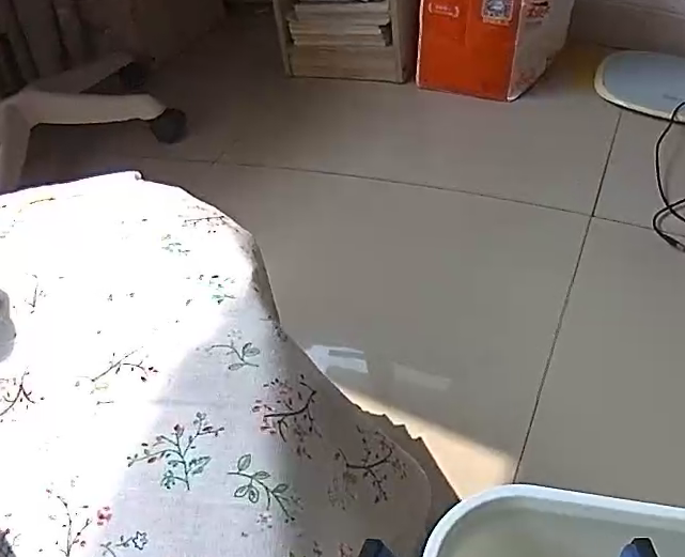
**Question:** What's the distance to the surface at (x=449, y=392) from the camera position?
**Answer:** about 66.6 centimetres

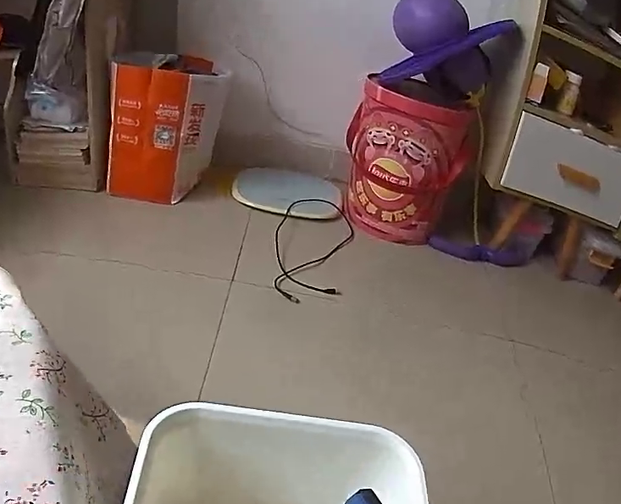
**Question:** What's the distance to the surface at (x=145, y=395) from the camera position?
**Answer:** about 72.3 centimetres

